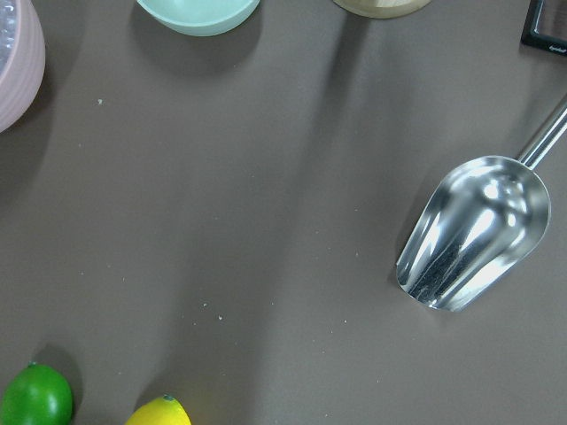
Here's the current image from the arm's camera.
In this picture, how far from the camera is point column 17, row 173? I need it in millimetres. No need to be exact. Number only.
Answer: 407
Estimate the camera's range to point column 351, row 119. I need it in millimetres. No need to be exact. Number only.
Answer: 405
Need depth of point column 475, row 42 from the camera. I need it in millimetres. No need to be exact. Number only.
Answer: 411
Which is nearer to the camera, would you say: point column 524, row 51 or point column 27, row 41?
Answer: point column 27, row 41
dist point column 17, row 173 to point column 463, row 326? I need it in millimetres. No need to be exact. Number only.
Answer: 457
What's the depth to point column 463, row 326? I need it in millimetres. No need to be exact. Number only.
Answer: 381
For this image, determine the depth of point column 302, row 218. I need it in millimetres. No need to be exact. Number only.
Answer: 396
